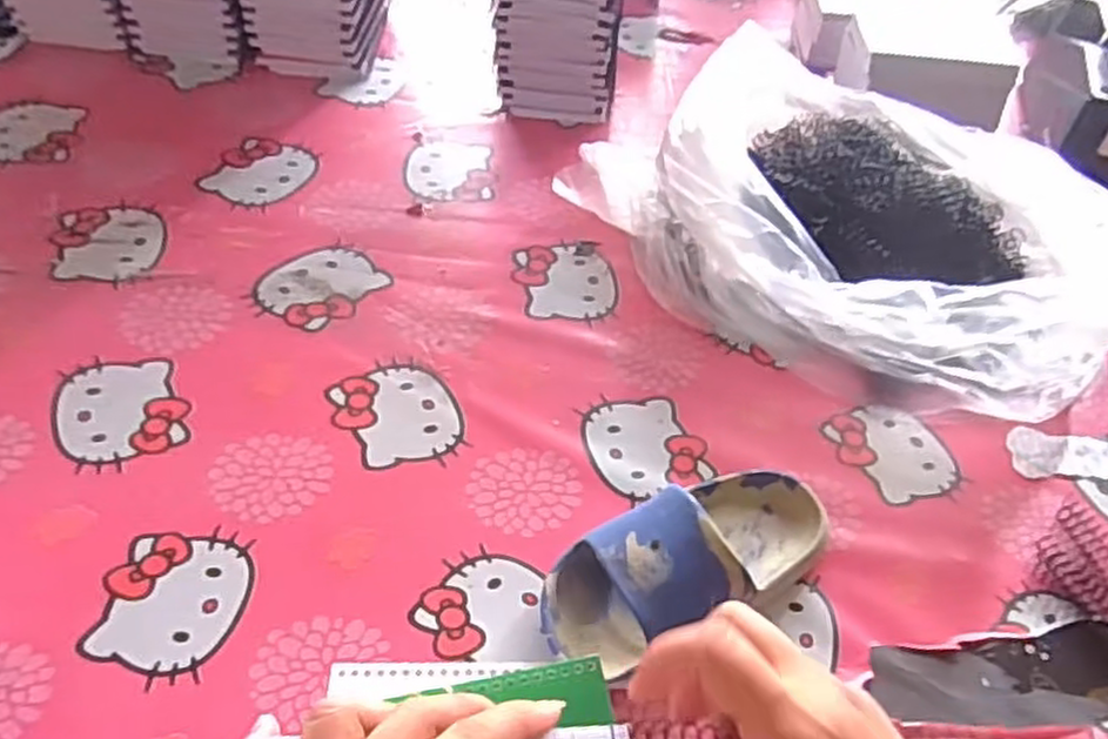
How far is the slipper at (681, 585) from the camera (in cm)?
47.2
